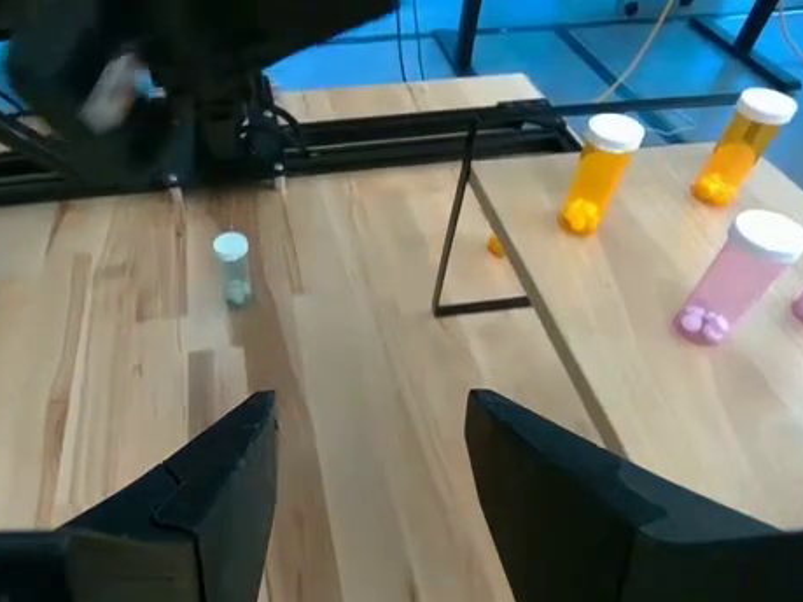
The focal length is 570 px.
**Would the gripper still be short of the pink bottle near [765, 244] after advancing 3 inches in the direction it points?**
yep

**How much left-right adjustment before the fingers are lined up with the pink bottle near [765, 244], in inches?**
6.5 inches to the right, approximately.

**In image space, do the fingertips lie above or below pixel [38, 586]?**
In the image, the fingertips are above pixel [38, 586].

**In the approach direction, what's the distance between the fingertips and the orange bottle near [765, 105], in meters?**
0.222 meters along the approach axis.

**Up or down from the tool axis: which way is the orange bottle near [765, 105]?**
Shift up.

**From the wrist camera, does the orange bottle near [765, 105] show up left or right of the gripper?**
That's right.

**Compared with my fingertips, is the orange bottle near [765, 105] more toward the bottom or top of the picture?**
The orange bottle near [765, 105] is nearer the top of the picture than the fingertips.

